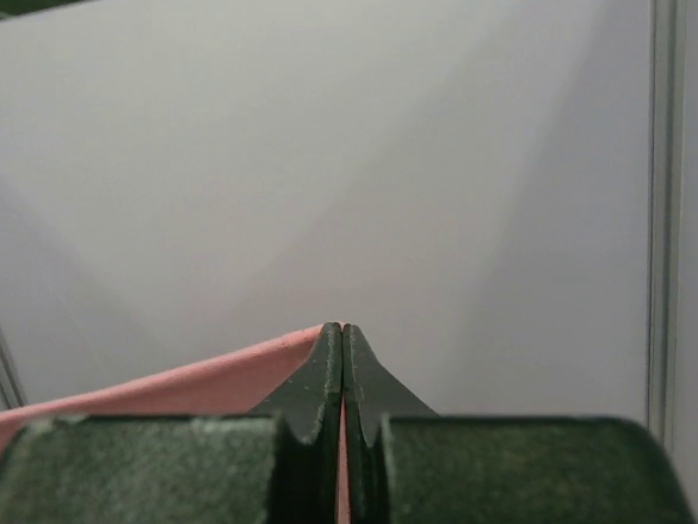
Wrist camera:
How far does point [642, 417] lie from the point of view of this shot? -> 29.0 in
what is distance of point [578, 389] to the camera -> 29.3 in
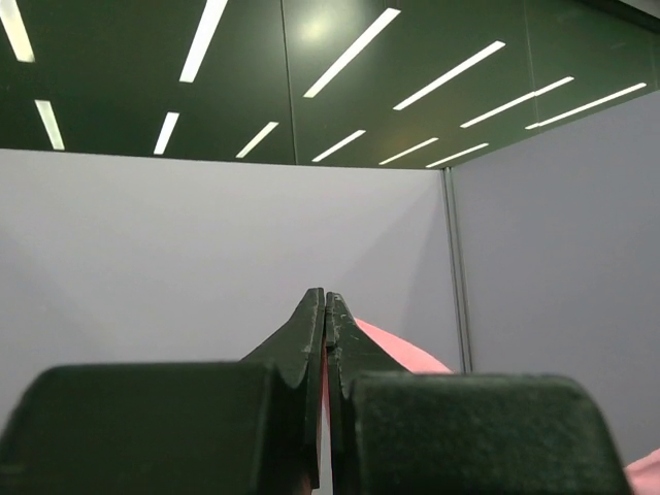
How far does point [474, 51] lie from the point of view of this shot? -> 84.7 in
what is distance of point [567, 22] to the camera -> 91.0 in
